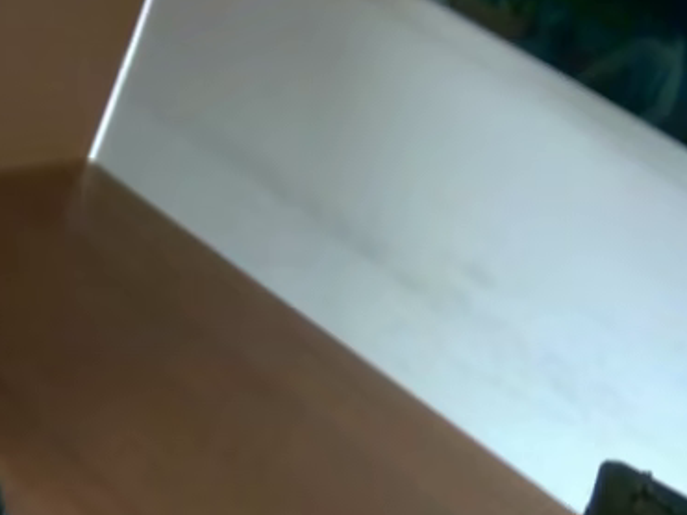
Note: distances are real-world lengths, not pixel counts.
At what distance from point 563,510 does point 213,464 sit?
0.446 metres

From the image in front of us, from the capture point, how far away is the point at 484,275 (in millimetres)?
692

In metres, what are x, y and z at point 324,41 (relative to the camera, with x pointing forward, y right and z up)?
(0.687, -0.022, 0.242)

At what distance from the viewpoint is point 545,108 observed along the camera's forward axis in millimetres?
639

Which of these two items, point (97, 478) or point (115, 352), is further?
point (115, 352)

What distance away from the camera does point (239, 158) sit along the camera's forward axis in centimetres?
74.8

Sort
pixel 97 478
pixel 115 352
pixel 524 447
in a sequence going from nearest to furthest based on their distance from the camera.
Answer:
pixel 97 478, pixel 115 352, pixel 524 447

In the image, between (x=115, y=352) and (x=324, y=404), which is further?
(x=324, y=404)

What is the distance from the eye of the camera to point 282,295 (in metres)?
0.772

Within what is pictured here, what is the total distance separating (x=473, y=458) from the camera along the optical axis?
0.693 meters

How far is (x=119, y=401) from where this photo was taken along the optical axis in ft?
1.578

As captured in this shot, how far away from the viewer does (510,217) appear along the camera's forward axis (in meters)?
0.671

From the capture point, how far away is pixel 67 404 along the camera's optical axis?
451 mm

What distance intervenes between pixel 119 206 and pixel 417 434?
45.7 cm

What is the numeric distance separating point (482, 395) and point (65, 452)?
1.570 ft

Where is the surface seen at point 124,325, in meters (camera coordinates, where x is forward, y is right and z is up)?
(0.565, -0.211, -0.065)

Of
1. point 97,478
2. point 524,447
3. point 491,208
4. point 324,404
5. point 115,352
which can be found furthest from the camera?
point 524,447

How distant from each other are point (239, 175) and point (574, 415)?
48.8 cm

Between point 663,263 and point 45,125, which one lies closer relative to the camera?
point 663,263

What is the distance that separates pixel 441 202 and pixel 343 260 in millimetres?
137

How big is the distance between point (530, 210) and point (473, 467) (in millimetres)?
293

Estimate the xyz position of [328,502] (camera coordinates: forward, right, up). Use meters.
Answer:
(0.514, -0.013, -0.214)

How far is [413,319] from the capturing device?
728 mm
